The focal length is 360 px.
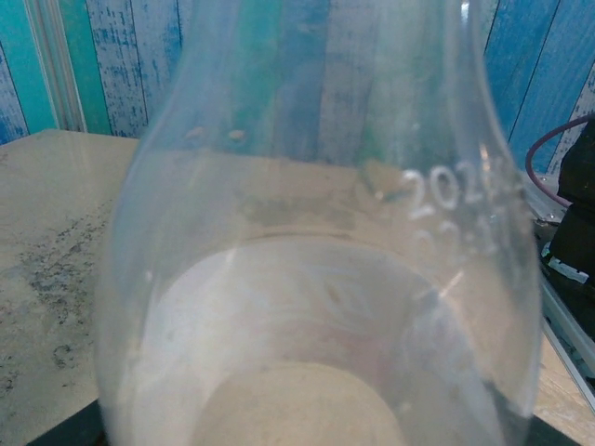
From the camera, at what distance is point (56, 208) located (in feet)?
1.336

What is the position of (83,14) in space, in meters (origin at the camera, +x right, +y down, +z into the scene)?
(-0.367, -0.356, 0.610)

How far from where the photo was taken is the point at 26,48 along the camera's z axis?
598mm

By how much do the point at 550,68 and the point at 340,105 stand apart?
355mm

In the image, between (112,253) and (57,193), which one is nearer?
(112,253)

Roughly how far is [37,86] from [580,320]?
83.4 centimetres

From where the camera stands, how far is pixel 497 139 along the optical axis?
57.5 cm

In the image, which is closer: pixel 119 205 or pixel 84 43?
pixel 119 205

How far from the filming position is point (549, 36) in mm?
534

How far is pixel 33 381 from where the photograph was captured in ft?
0.737

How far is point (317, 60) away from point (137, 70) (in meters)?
0.363

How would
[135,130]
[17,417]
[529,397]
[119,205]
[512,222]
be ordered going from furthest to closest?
[135,130], [512,222], [119,205], [529,397], [17,417]

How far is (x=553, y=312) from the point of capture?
12.81 inches

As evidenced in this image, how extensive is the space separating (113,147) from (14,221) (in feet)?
0.812

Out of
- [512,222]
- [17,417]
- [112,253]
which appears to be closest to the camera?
[17,417]

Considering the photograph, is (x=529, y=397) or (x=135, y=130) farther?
(x=135, y=130)

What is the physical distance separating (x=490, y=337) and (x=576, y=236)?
14.3 cm

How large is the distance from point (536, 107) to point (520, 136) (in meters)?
0.049

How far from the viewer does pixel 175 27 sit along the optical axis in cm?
59.6

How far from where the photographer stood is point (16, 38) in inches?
22.81

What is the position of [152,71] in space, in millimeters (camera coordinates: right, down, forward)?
(-260, -270, 637)

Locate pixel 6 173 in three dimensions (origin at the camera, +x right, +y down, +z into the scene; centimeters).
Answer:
(-38.9, -6.7, 47.7)

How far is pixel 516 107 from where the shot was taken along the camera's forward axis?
0.586m
